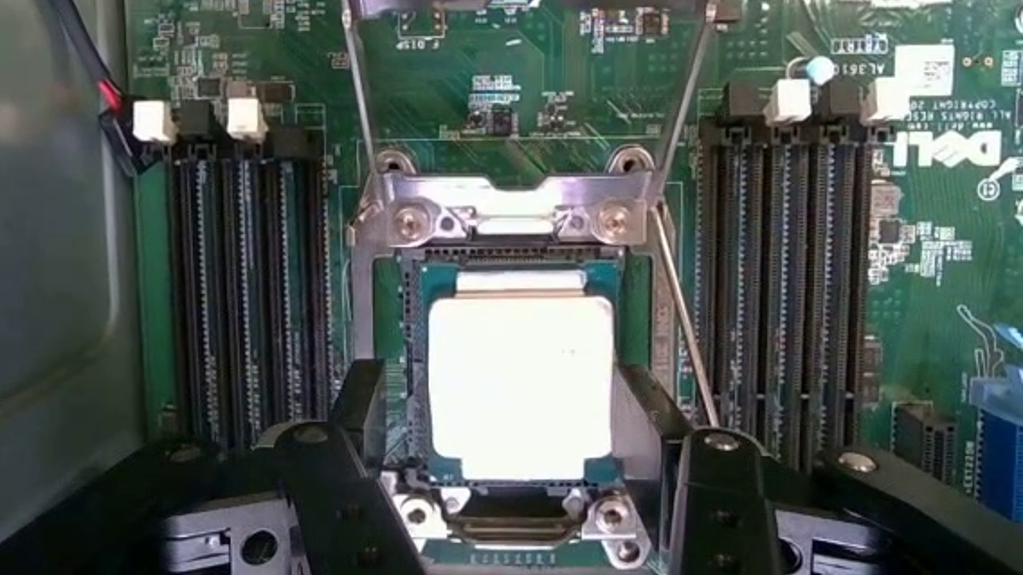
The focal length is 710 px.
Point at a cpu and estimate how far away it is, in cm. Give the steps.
Pixel: (519, 384)
Endpoints: (522, 271), (522, 480)
Size in the image = 480 - 271 = 209 px
True size ≈ 4.9 cm
Depth = focal length · true size / size in the image = 710 · 4.9 / 209 = 16.6 cm
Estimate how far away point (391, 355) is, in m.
0.171
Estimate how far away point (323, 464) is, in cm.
9.2
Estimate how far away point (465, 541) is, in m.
0.169
